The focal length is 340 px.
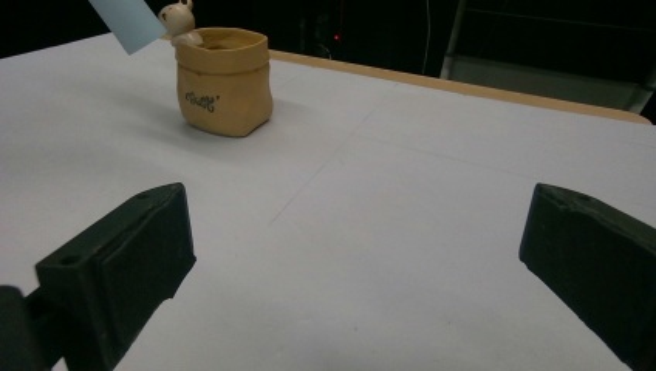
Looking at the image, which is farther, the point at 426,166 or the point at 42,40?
the point at 42,40

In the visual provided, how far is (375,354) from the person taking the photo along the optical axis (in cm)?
14.8

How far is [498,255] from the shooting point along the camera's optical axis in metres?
0.19

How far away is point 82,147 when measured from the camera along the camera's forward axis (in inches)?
11.12

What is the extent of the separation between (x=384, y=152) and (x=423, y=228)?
0.301ft

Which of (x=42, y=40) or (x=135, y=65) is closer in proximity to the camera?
(x=135, y=65)

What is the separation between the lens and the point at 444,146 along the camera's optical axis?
293 millimetres

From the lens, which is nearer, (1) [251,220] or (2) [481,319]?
(2) [481,319]

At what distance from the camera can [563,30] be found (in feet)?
4.30

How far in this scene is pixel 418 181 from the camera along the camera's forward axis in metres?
0.25

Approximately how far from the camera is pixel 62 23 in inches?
40.94

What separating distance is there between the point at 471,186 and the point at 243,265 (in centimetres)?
17.0

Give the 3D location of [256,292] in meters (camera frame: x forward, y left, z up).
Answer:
(0.172, 0.036, -0.055)

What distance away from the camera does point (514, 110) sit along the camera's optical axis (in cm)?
35.4

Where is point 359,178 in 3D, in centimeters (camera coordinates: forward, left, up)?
(25.3, -2.4, 0.5)

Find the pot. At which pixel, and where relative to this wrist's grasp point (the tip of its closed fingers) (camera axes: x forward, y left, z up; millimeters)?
(223, 82), offset (156, 92, 89)

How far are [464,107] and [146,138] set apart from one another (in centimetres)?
31.7

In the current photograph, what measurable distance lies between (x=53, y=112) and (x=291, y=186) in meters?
0.28
